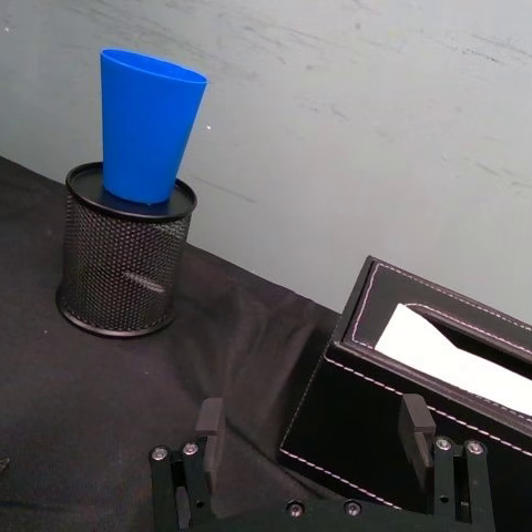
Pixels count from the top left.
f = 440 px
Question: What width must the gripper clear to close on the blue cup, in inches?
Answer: approximately 2.0 inches

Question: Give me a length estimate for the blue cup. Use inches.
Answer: approximately 3.7 inches

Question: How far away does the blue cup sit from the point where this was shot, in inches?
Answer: approximately 9.5 inches

